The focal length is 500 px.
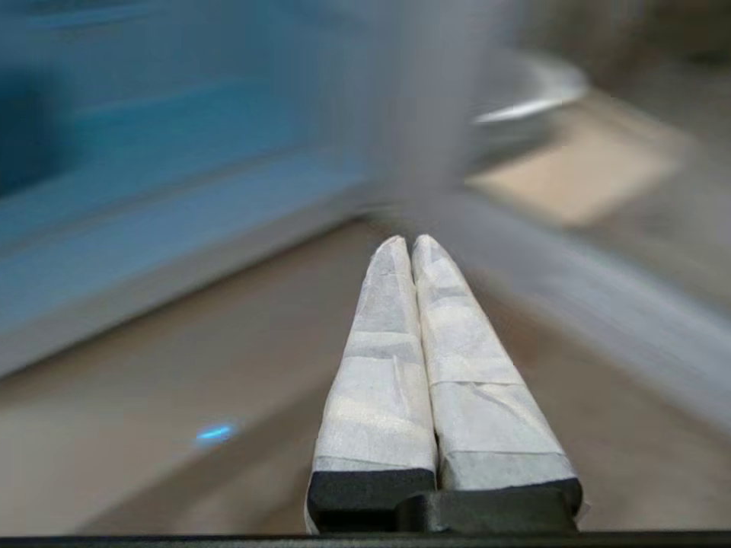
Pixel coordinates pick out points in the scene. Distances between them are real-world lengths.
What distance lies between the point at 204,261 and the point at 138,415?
13.1 cm

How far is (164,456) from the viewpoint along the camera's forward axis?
31.8cm

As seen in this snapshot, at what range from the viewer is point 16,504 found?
0.286 m

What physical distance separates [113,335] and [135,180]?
0.140 meters

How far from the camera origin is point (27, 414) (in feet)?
1.057

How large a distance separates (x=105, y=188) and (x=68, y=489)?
0.238 m

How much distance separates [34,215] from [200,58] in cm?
23.2

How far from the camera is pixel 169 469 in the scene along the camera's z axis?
315 mm

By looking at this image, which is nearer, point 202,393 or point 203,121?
point 202,393

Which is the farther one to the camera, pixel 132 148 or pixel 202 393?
pixel 132 148

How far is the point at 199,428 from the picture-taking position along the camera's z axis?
0.335 meters

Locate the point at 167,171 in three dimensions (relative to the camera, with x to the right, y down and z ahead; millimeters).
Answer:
(-176, -91, 442)

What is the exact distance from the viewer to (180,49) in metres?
0.494

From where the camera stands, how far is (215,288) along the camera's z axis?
41.6 centimetres

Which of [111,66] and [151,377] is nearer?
[151,377]

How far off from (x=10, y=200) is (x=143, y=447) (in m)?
0.226

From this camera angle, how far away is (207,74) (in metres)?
0.519

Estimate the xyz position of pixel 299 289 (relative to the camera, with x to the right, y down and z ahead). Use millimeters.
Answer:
(-57, 13, 431)

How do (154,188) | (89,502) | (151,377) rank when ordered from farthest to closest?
(154,188)
(151,377)
(89,502)

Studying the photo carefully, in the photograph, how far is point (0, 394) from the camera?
32.8 cm

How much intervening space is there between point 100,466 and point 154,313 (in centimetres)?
12.2

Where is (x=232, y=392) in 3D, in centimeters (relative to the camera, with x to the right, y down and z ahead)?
(-9.5, 8.5, 35.6)

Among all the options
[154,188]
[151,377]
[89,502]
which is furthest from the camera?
[154,188]
